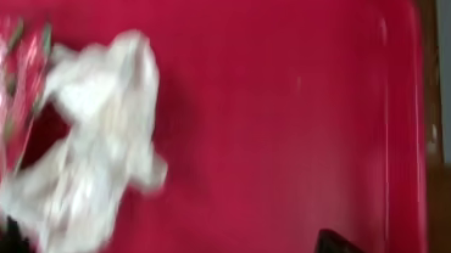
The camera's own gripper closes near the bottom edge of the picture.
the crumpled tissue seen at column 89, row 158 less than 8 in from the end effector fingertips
yes

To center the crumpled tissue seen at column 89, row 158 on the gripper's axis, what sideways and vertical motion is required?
left 1.5 in and down 1.1 in

